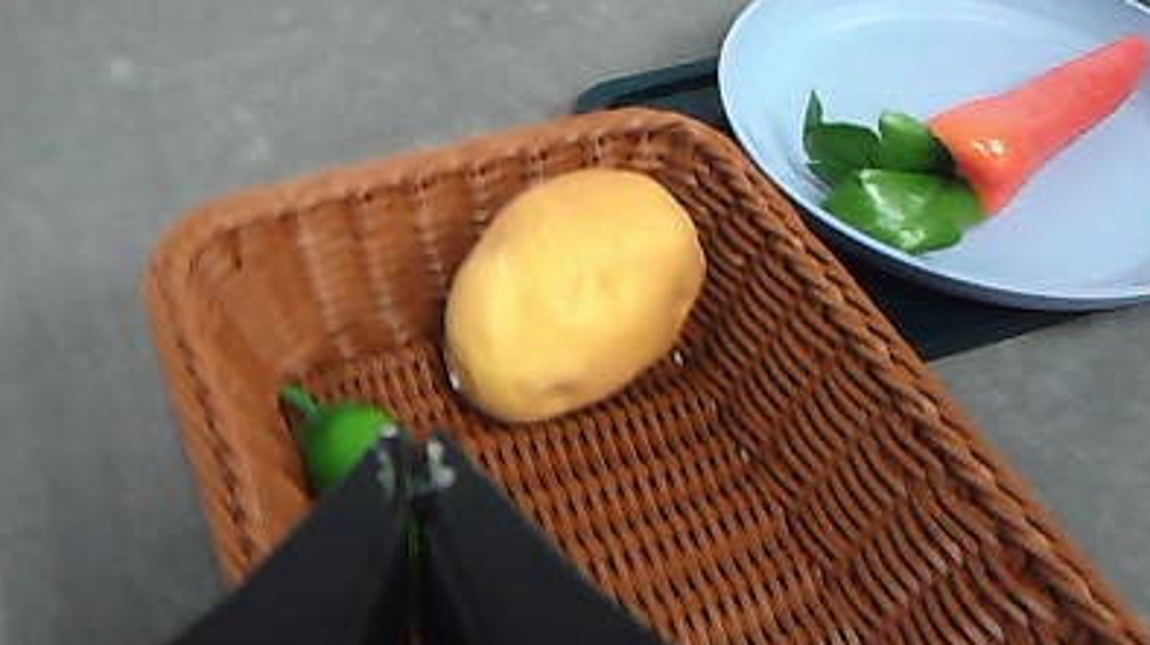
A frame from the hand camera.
Input: If a caption for this image read 'the carrot is on the left, the potato is on the right', would the caption contain an error?
Output: Yes.
Input: Would you be wrong to say the carrot is in neither the centre nor the right of the picture?
Output: Yes.
Input: To spot the wicker basket at (783, 497) near the beginning of an edge-to-edge sweep of the photo, should the sweep begin at the right or left edge?
Output: Right.
